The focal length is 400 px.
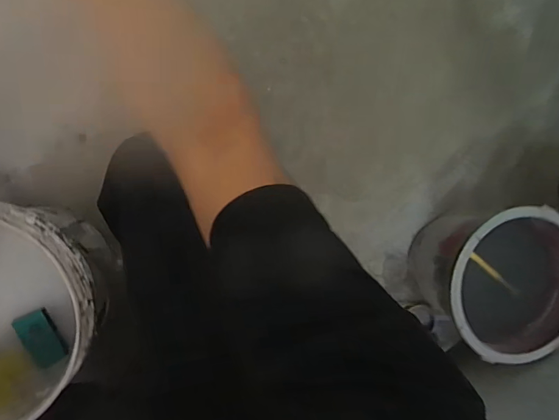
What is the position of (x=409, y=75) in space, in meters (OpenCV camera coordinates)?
(0.371, -0.386, 1.165)

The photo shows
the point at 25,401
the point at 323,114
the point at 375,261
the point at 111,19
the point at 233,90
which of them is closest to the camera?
the point at 233,90

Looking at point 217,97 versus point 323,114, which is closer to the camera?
point 217,97

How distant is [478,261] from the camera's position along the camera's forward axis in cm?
76.4

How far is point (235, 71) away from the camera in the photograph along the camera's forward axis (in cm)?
29.0

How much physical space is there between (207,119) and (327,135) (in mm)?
608

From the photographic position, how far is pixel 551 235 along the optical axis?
80.3 centimetres

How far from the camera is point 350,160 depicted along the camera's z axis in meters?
0.89

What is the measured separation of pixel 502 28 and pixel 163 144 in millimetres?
962

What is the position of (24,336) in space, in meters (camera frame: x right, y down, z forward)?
(-0.405, 0.200, 0.616)

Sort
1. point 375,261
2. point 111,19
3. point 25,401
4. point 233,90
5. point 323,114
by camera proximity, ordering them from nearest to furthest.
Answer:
point 233,90 < point 25,401 < point 111,19 < point 323,114 < point 375,261

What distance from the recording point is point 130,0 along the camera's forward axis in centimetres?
66.5

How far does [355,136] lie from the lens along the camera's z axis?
0.88 meters

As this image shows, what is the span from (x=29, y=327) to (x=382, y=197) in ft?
2.36

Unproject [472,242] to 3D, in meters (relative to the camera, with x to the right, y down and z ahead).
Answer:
(0.343, 0.057, 0.729)

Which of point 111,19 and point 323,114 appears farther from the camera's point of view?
point 323,114

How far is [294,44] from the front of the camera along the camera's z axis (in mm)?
862

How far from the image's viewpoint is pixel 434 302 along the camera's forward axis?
92.7 centimetres

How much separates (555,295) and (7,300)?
3.306 ft

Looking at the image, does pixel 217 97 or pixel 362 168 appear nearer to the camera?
pixel 217 97

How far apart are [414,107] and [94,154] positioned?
2.591 feet

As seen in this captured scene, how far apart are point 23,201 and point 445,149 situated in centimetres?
93.7

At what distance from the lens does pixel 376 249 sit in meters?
0.97
